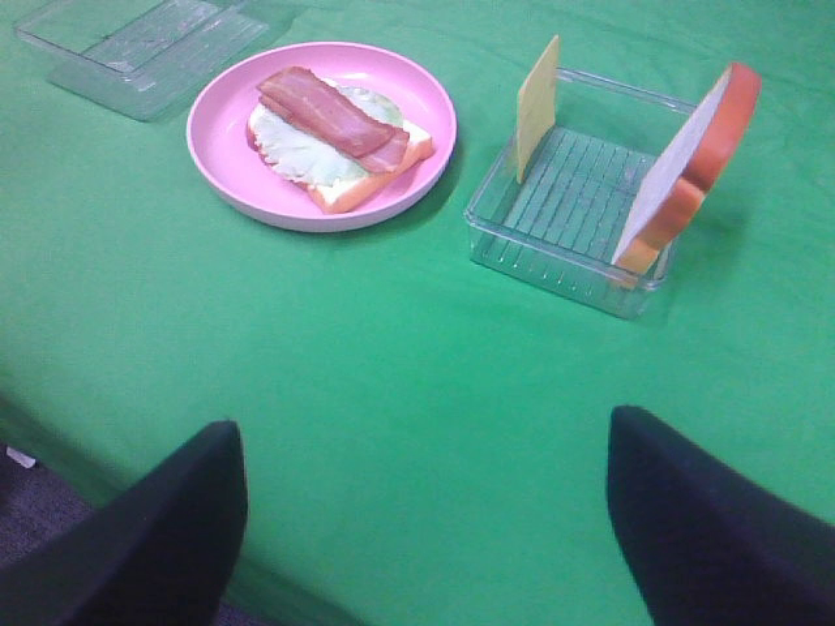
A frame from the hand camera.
<question>How much lateral travel brings the tool tip in line with the plate seen at [222, 145]? Round it. Tell me briefly.</question>
<answer>Best guess: 14 centimetres to the left.</answer>
<question>How far ahead of the fingertips is the plate seen at [222, 145], measured along the gripper's pointing direction? Round it. Tell me briefly.</question>
<answer>About 42 centimetres.</answer>
